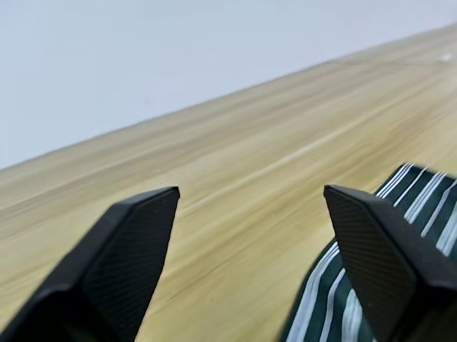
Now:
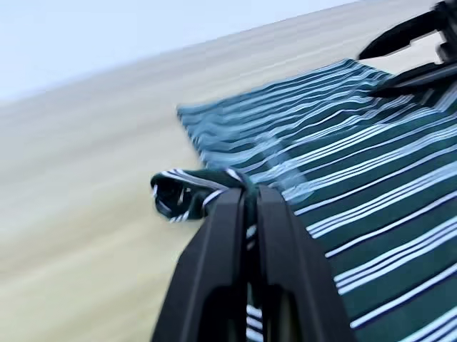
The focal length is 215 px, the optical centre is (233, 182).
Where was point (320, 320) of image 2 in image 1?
on the gripper
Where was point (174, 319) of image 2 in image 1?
on the gripper
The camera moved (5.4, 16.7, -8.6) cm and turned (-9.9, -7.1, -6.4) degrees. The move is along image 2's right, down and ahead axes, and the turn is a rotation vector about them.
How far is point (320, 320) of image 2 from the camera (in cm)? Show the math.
Match in image 1: it moves with the camera, so can't triangulate
Estimated depth ≈ 4.5 cm
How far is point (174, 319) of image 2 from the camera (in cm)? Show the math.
Match in image 1: it moves with the camera, so can't triangulate
Estimated depth ≈ 4.7 cm
